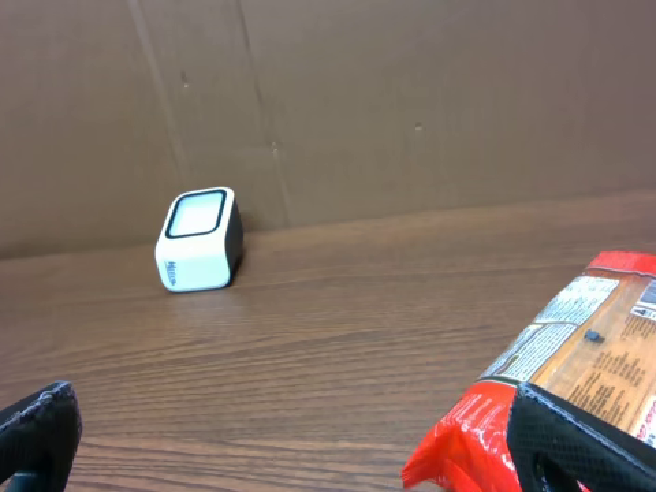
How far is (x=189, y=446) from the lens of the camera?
0.322 metres

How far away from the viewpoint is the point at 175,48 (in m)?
0.560

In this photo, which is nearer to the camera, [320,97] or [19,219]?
[320,97]

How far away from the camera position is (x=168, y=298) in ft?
1.731

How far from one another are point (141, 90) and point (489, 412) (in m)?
0.579

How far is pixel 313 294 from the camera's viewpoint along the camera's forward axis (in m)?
0.484

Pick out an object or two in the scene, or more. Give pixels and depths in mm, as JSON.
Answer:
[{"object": "scanner", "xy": [198, 242], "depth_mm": 510}, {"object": "cardboard wall", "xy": [403, 96], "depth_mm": 558}]

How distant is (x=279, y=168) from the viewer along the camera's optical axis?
0.623 metres

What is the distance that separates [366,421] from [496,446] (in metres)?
0.122

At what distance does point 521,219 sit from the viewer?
559 millimetres

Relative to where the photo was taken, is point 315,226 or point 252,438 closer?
point 252,438

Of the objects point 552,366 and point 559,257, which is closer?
point 552,366

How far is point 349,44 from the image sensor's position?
536 mm

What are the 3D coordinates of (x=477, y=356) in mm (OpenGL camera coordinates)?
(118, -87, -363)

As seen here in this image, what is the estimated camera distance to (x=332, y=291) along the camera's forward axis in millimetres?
480

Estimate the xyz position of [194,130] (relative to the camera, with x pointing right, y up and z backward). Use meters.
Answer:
(-0.188, 0.163, -0.610)

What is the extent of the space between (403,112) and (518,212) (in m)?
0.191

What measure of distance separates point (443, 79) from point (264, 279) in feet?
1.060
